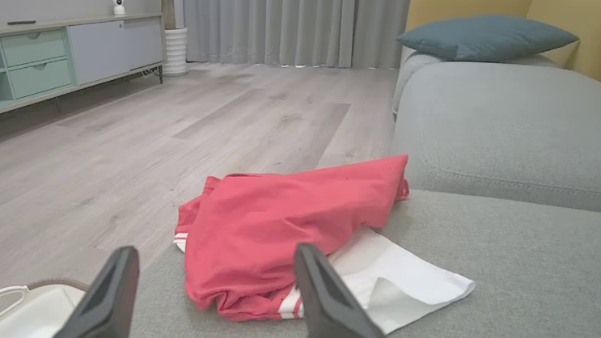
I wonder if the basket seen at <11, 334> is further away from the camera than the spot at pixel <21, 230>. Answer: No.
Need to know the nearer one: the garment seen at <288, 230> or the spot at pixel <268, 70>. Answer: The garment seen at <288, 230>.
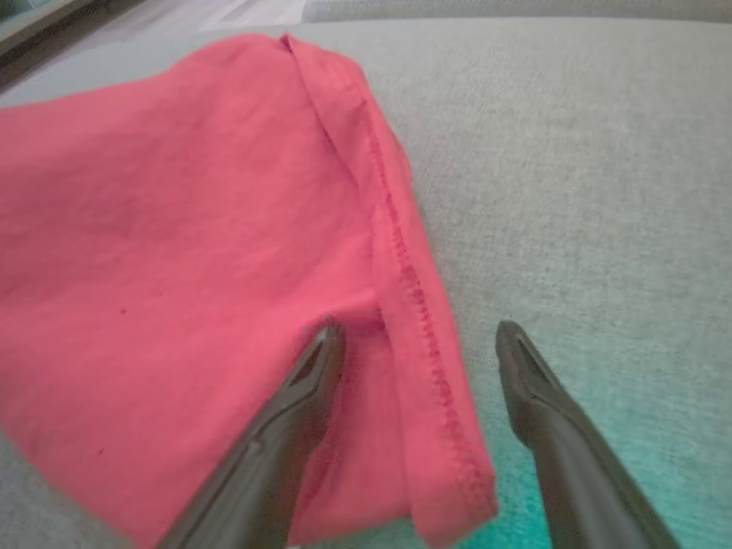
I wonder if the stitched hem seen at <415, 305> is further away from the camera than the spot at pixel <382, 200>. Answer: No.
Need to know the nearer one: the spot at pixel <203, 335> or the spot at pixel <229, 196>. Answer: The spot at pixel <203, 335>.
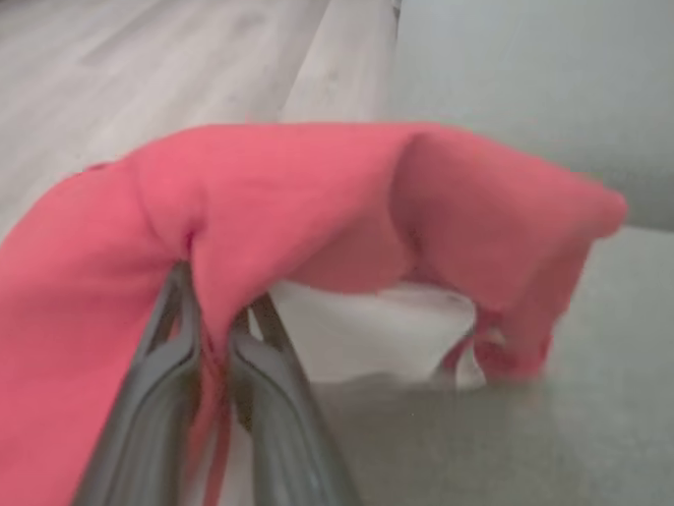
I wonder if the spot at pixel <475, 383> is further away from the camera than the spot at pixel <34, 135>. Answer: No.
Need to know the nearer one: the spot at pixel <297, 86> or the spot at pixel <374, 476>. Answer: The spot at pixel <374, 476>.
